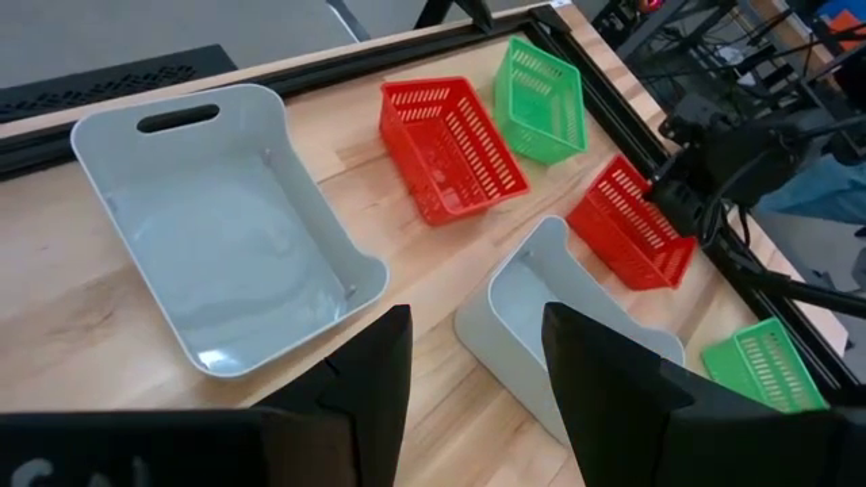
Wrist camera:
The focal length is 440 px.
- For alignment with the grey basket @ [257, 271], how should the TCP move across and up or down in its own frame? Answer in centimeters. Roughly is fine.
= 16 left; 8 down
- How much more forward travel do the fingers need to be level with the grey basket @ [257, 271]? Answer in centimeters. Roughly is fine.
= 23
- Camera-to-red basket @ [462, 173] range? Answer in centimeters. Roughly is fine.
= 50
